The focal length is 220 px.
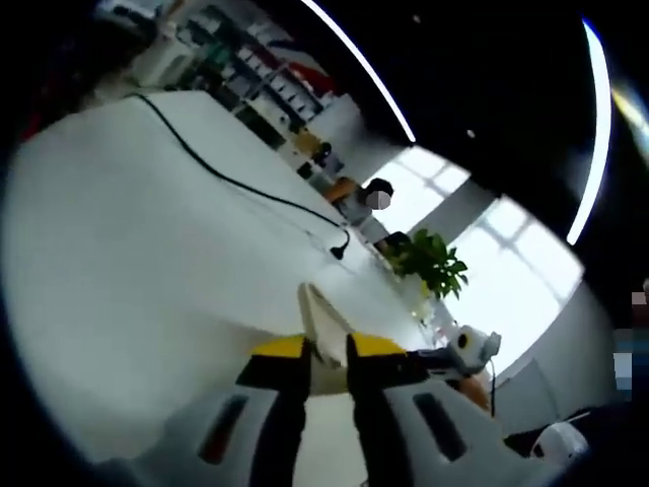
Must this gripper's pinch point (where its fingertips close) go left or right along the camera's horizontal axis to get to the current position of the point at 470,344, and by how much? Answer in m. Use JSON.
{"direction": "right", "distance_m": 0.219}

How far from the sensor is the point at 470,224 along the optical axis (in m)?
2.499

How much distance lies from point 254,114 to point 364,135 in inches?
131.06

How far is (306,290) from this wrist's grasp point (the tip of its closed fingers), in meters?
0.033

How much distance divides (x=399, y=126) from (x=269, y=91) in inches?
119.28

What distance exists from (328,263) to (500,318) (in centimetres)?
245.3

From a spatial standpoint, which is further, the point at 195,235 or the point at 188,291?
the point at 195,235

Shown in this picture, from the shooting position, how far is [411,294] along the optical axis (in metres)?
0.915

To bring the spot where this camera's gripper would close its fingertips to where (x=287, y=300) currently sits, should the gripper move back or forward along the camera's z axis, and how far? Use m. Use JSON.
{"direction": "forward", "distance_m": 0.099}

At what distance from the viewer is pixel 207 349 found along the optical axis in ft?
0.346

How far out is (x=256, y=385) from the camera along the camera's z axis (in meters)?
0.064

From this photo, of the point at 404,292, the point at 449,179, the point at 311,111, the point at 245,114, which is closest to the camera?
the point at 404,292

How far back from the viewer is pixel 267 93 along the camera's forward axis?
11.830 feet

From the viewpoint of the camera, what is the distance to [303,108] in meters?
4.096

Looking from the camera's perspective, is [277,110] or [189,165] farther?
[277,110]

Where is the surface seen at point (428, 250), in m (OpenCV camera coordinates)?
(0.492, 0.045, 0.991)

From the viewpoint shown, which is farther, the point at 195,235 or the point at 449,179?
the point at 449,179

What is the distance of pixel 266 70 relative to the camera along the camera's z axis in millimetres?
3272

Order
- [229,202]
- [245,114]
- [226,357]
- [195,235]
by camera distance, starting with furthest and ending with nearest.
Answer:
[245,114], [229,202], [195,235], [226,357]

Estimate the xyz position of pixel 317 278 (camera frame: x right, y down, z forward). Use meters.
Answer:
(-0.020, 0.059, 0.332)

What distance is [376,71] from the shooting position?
8.749 feet

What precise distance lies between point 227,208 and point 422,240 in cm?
100.9

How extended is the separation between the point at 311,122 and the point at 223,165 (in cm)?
481.1

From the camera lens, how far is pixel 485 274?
207.9 centimetres

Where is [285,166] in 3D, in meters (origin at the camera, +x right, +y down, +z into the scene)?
(-0.177, -0.289, 0.782)

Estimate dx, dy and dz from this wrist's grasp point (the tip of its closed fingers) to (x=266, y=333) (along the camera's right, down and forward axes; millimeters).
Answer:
(-52, 27, 37)

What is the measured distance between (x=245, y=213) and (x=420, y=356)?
0.350 metres
